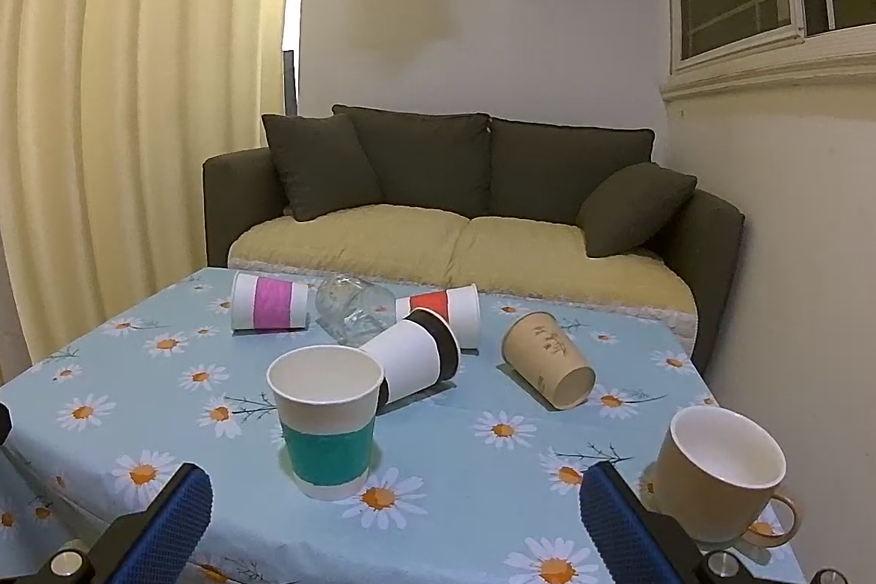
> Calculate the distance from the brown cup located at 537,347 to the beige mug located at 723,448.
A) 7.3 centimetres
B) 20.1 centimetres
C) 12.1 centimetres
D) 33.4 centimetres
B
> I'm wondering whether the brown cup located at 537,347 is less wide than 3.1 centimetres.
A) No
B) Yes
A
